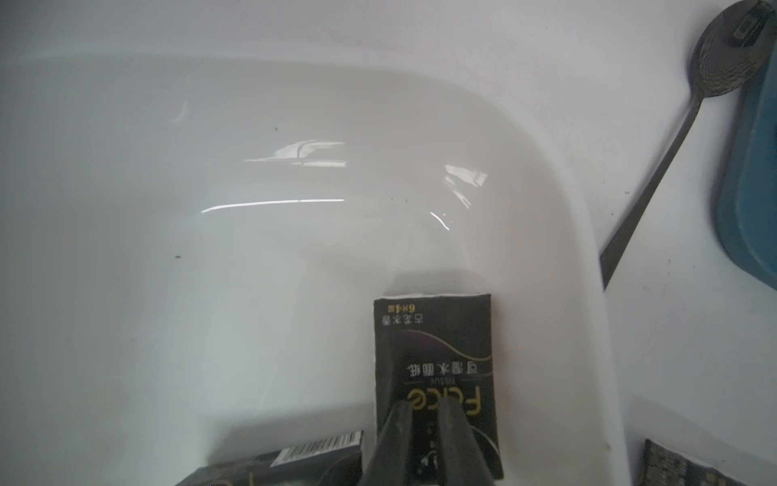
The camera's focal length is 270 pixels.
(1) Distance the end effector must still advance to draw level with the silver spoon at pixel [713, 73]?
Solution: 5.3 in.
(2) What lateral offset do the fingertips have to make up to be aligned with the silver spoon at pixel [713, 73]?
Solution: Right by 7.3 in.
